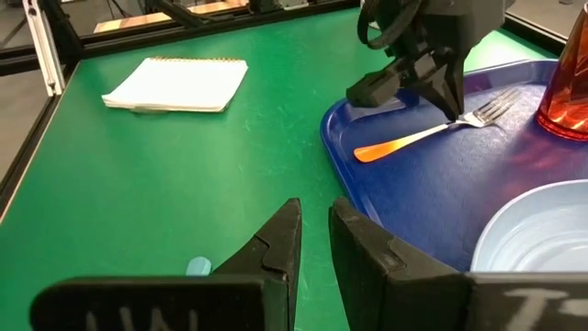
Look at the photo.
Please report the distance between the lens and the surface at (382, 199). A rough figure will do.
The surface at (382, 199) lies at roughly 278 mm from the camera.
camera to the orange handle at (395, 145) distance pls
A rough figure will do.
The estimated depth of the orange handle at (395, 145) from the camera is 323 mm.
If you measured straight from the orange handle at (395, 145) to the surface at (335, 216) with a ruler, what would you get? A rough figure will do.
The estimated distance from the surface at (335, 216) to the orange handle at (395, 145) is 253 mm.
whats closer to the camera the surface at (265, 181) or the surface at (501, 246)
In the depth comparison of the surface at (265, 181) and the surface at (501, 246), the closer one is the surface at (501, 246).
